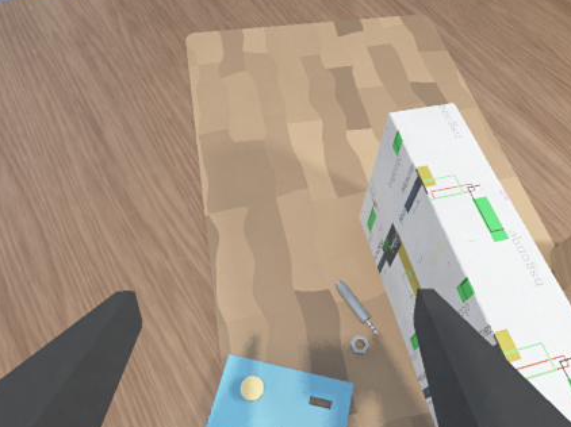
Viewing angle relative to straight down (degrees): 32 degrees
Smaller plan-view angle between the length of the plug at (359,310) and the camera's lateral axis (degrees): 57 degrees
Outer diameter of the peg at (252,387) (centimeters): 1.6 cm
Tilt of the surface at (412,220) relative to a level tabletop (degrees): 90 degrees
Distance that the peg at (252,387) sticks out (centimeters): 0.8 cm
